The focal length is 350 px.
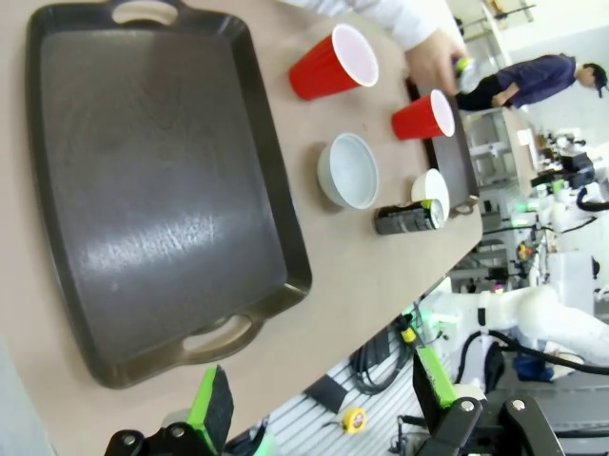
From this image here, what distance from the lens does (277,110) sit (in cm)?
46.1

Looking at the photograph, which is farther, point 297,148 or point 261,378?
point 297,148

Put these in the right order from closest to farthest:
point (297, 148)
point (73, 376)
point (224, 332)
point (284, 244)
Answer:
1. point (73, 376)
2. point (224, 332)
3. point (284, 244)
4. point (297, 148)

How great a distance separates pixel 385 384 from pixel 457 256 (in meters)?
0.384

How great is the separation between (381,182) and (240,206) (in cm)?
32.0

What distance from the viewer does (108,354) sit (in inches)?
10.74

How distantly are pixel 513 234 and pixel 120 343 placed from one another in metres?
2.769

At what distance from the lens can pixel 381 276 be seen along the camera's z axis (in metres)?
0.592

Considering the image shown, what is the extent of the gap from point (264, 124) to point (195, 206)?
0.458 ft

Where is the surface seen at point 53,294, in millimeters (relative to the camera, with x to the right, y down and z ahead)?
(-221, 55, 245)

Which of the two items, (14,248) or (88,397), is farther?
(88,397)

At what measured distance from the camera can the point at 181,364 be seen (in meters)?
0.300

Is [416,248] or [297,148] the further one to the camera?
[416,248]

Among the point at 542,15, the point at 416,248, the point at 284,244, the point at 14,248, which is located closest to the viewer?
the point at 14,248

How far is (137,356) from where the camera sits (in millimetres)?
293

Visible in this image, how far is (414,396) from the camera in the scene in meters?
0.929

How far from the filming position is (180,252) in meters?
0.340

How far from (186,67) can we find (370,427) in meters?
0.857

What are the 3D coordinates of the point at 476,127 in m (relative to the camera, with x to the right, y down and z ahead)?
(1.590, -0.977, 2.820)

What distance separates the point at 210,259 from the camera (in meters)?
0.364

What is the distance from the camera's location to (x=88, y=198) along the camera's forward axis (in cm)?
27.6

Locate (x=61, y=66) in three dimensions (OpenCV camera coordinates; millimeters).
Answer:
(-243, -168, 254)

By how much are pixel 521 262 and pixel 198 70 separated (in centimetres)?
280.5
